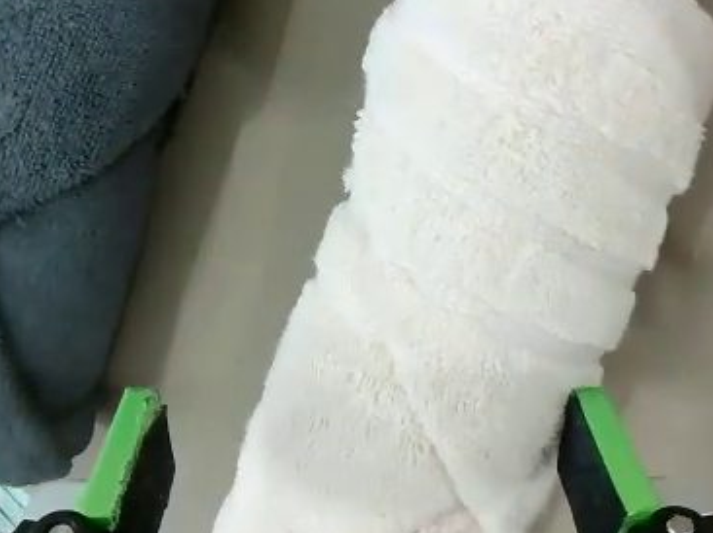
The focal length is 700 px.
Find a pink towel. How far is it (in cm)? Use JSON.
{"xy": [484, 298], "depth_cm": 13.1}
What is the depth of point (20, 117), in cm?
17.7
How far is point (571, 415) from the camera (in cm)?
13.8
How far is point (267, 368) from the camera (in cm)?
22.9
